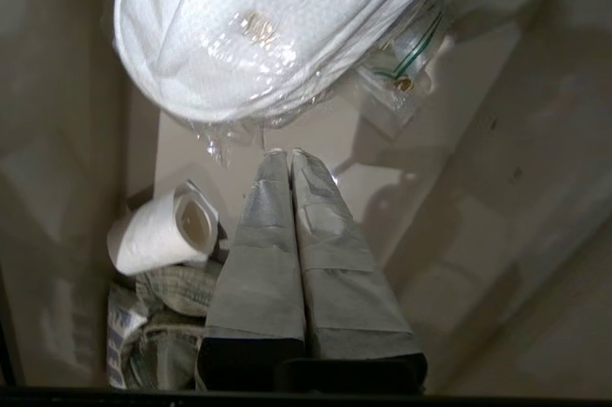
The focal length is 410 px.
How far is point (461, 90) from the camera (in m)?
0.271
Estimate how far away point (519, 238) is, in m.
0.194
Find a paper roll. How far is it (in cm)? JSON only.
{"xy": [167, 238], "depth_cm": 36.9}
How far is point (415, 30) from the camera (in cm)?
24.1
